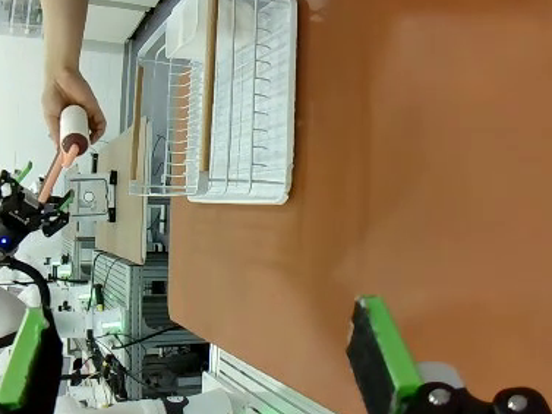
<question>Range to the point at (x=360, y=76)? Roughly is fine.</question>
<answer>64 cm</answer>
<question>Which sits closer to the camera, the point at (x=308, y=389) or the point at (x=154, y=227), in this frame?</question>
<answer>the point at (x=308, y=389)</answer>
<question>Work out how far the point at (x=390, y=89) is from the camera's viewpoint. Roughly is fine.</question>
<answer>59 cm</answer>
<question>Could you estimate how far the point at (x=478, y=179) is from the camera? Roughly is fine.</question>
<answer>47 cm</answer>
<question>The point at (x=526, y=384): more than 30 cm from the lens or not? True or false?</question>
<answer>true</answer>
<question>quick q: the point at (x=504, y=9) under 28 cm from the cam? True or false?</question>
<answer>false</answer>
